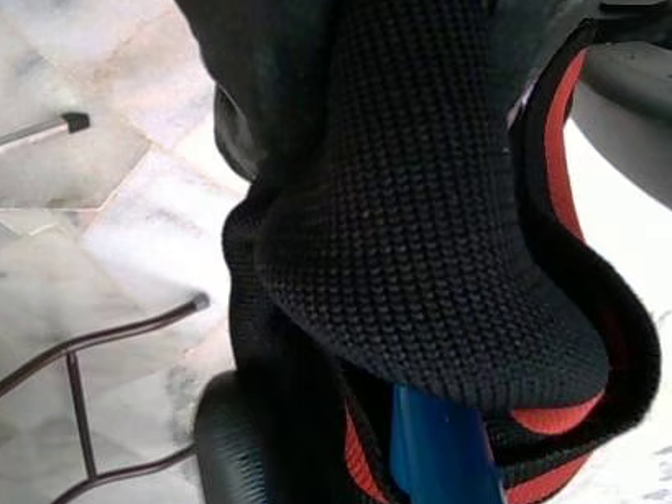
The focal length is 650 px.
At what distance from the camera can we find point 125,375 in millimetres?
1221

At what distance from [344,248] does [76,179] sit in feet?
3.24

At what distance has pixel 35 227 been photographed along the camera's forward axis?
1.02 metres

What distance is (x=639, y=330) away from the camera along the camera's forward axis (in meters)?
0.09

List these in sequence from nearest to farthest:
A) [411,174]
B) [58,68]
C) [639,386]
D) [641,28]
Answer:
1. [411,174]
2. [639,386]
3. [641,28]
4. [58,68]

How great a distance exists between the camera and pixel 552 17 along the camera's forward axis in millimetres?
61

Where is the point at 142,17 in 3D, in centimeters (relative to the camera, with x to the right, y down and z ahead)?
(-24.8, -29.9, 81.8)

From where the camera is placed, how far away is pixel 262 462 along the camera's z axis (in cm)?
10.5

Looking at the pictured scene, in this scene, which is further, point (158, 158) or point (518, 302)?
point (158, 158)

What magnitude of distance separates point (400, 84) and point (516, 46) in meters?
0.01

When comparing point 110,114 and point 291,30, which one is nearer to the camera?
point 291,30

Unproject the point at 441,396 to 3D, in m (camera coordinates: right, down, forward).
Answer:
(0.010, 0.013, 0.062)

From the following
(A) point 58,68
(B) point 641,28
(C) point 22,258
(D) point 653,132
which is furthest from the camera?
(C) point 22,258

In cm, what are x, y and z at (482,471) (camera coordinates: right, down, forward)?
(1.5, 2.2, 6.9)

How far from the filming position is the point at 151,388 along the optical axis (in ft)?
4.07

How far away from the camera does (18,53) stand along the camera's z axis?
0.85 m

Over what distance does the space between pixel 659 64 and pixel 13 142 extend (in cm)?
78.2

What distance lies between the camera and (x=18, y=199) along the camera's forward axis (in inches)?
38.99

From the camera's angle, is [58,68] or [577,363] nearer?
[577,363]

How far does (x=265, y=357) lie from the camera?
115 millimetres

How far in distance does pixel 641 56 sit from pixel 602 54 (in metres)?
0.02

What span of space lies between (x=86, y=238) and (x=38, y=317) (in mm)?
211

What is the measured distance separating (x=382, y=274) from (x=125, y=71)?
88.8 centimetres
